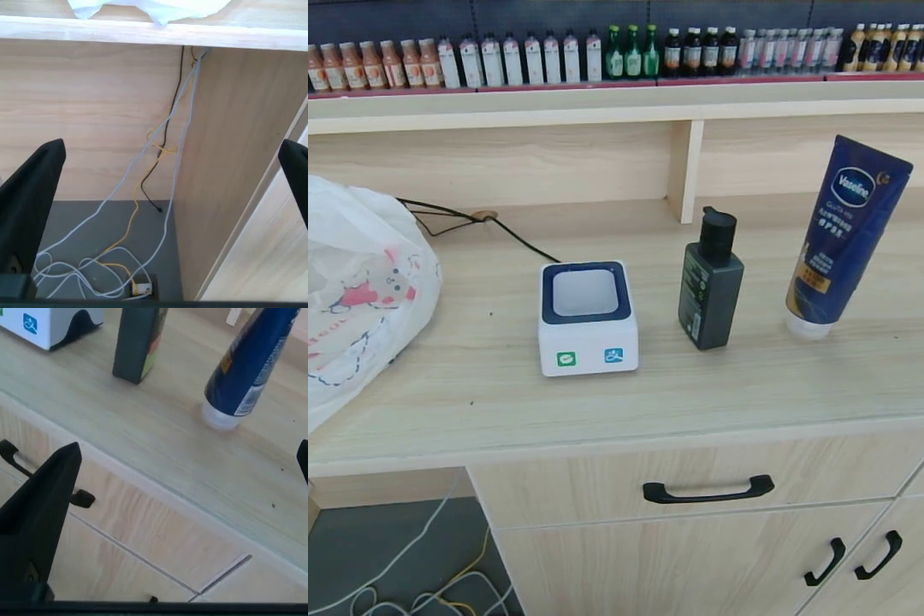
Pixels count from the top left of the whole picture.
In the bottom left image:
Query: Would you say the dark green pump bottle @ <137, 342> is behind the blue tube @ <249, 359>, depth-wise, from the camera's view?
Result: Yes.
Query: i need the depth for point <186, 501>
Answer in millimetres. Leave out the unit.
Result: 254
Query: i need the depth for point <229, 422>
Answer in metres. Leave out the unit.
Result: 0.300
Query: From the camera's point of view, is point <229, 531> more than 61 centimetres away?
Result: No.
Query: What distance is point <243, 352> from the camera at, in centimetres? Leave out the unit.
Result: 23.4
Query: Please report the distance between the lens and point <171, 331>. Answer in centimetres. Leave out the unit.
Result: 43.6
